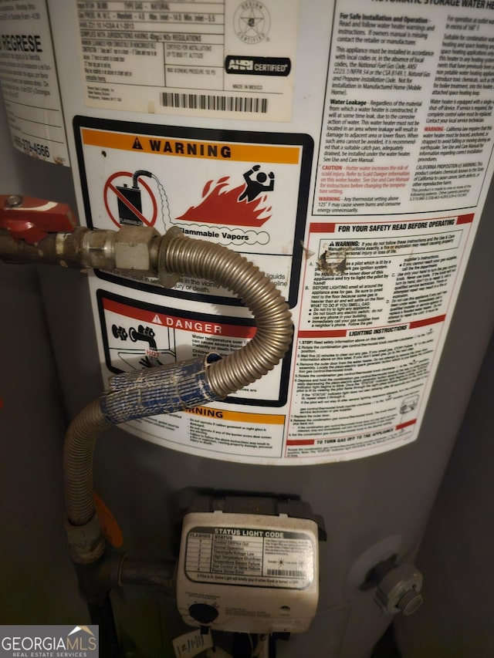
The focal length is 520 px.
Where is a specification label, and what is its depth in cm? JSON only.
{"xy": [250, 558], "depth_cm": 48.2}
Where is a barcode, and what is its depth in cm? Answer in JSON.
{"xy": [214, 102], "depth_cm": 35.4}
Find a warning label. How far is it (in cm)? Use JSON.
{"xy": [201, 191], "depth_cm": 38.0}
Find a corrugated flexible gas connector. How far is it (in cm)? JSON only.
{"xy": [180, 375], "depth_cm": 41.1}
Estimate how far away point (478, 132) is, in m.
0.383
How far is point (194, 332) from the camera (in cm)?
43.8
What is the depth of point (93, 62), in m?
0.365
